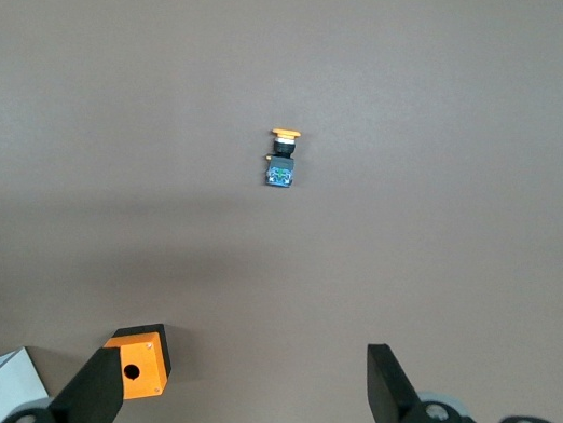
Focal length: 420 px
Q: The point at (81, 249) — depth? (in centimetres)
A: 60.2 cm.
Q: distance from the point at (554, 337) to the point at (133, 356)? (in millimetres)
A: 627 mm.
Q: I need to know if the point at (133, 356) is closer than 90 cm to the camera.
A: Yep.
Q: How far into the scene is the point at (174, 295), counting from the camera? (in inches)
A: 24.3 in.
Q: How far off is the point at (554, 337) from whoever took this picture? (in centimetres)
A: 65.0 cm.
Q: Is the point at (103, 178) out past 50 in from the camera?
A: Nope.
